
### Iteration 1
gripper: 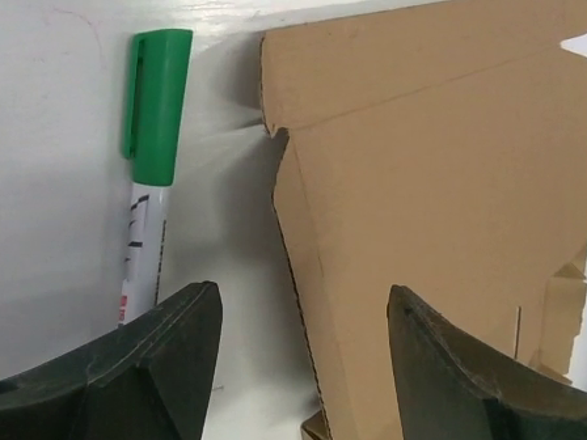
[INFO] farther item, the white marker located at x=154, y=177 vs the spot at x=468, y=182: spot at x=468, y=182
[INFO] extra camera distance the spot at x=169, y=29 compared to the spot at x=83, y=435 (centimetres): 7.7
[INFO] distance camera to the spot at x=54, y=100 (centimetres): 12.9

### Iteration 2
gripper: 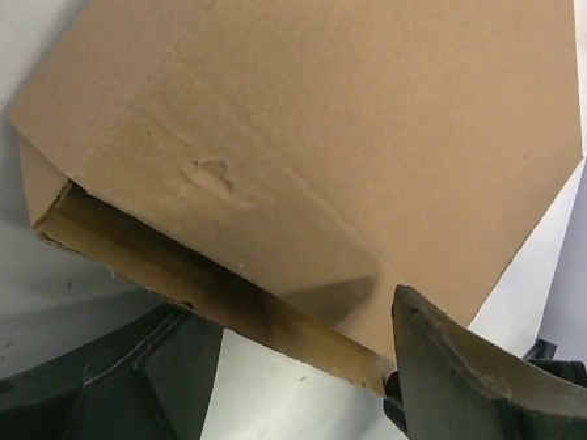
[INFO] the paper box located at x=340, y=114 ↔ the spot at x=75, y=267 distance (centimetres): 6.9
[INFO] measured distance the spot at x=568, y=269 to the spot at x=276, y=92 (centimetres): 67.0
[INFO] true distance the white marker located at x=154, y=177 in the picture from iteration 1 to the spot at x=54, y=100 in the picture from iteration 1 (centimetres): 3.0
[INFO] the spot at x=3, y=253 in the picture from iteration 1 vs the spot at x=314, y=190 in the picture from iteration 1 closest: spot at x=3, y=253 in the picture from iteration 1
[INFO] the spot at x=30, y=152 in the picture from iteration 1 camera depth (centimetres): 12.8
